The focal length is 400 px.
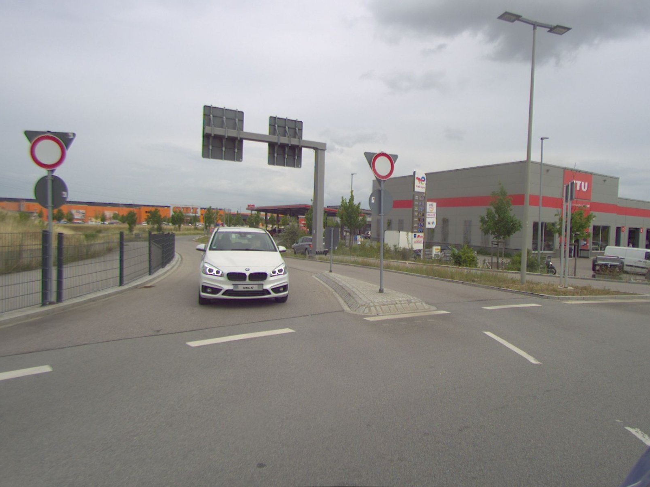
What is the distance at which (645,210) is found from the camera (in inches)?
1974

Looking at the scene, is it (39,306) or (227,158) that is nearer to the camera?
(39,306)

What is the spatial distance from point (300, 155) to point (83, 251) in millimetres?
13502

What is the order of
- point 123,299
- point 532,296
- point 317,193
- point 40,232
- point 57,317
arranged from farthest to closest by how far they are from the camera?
point 40,232 → point 317,193 → point 532,296 → point 123,299 → point 57,317

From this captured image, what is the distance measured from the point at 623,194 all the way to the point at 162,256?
176 ft

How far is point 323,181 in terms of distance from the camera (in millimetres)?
26651

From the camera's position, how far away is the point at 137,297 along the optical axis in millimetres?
8648

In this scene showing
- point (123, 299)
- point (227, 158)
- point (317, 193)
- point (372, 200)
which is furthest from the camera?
point (372, 200)

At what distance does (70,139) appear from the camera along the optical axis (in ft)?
24.5

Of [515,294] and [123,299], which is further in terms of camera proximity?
[515,294]

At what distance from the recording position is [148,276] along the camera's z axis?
37.8 ft

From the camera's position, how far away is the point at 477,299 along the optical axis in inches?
362

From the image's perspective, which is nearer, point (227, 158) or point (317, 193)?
point (227, 158)

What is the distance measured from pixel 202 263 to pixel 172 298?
1.17 meters

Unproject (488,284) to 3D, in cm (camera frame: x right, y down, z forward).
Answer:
(500, 120, 1210)

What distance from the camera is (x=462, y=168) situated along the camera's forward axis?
43727 mm

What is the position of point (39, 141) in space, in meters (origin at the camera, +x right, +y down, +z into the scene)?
(-5.03, -1.73, 7.35)

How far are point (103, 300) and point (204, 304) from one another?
2000mm

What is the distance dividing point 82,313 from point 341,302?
4.63 m

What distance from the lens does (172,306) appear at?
7.65 metres

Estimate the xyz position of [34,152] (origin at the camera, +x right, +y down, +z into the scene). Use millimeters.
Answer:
(-5096, -1540, 7343)

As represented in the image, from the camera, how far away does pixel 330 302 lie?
27.5ft

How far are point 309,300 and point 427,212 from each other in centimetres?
2202
